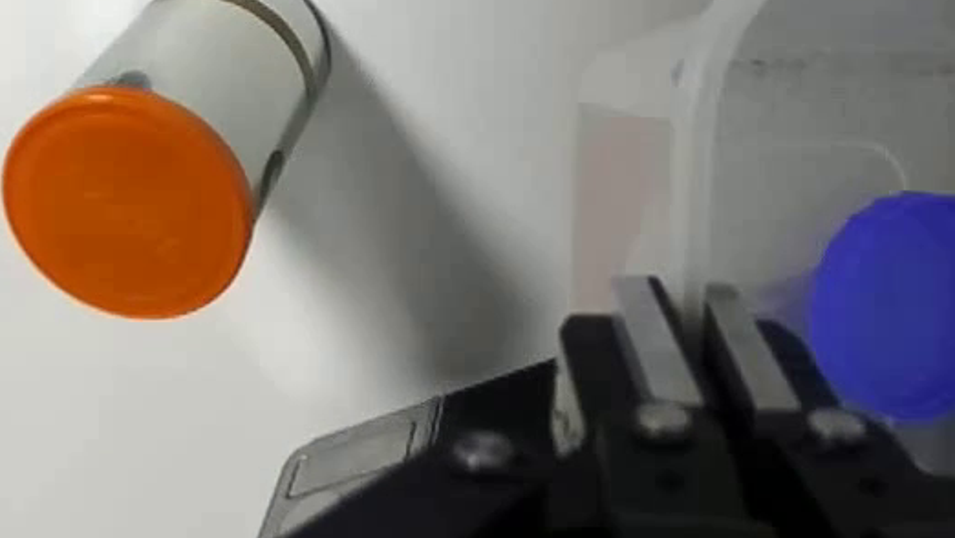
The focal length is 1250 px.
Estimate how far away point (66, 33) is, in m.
0.49
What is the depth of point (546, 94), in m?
0.47
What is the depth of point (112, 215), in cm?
37.4
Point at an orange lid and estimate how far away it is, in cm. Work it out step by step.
Position in the image: (125, 191)
Edge pixels: (8, 153), (245, 248)
Size in the image = √((245 − 8)² + (248 − 153)²) = 255 px
Physical size ≈ 7.5 cm
Depth = focal length × physical size ÷ size in the image = 1250 × 7.5 ÷ 255 = 36.8 cm
